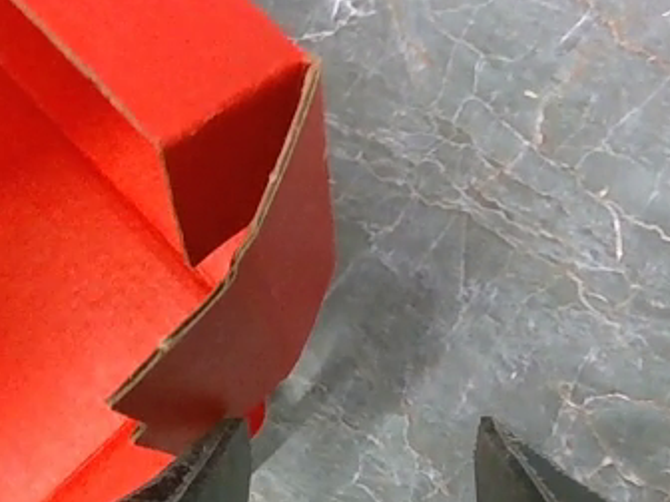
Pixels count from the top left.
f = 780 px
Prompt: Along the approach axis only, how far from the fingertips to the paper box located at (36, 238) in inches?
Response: About 2.0 inches

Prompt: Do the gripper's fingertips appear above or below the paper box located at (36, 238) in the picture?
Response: Below

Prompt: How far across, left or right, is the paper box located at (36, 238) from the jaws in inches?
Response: Left 2.9 inches

